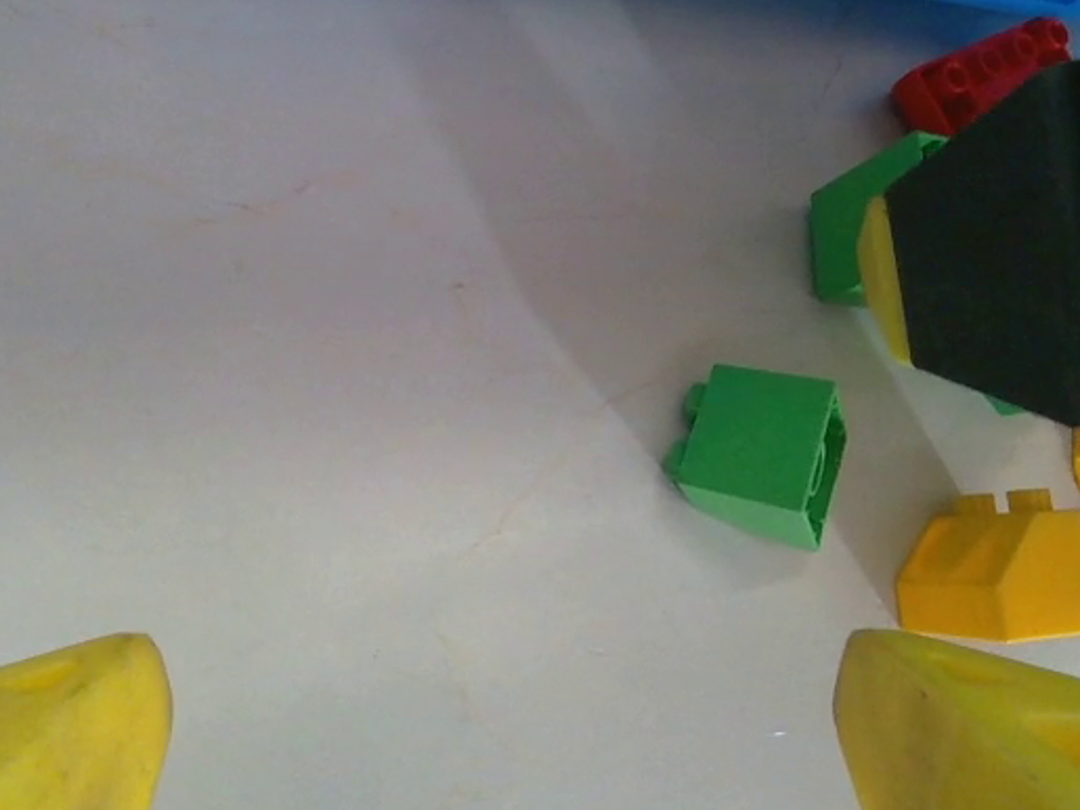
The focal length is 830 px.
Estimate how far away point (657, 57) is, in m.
0.228
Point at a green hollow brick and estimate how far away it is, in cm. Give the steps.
Location: (753, 464)
Edges: (736, 524), (779, 373)
Span in pixels = sqrt((779 - 736)**2 + (524 - 373)**2) = 157 px
Real span ~ 3.7 cm
Distance = focal length * real span / span in pixels = 830 * 3.7 / 157 = 19.6 cm
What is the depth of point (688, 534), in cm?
20.0
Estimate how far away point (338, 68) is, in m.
0.198
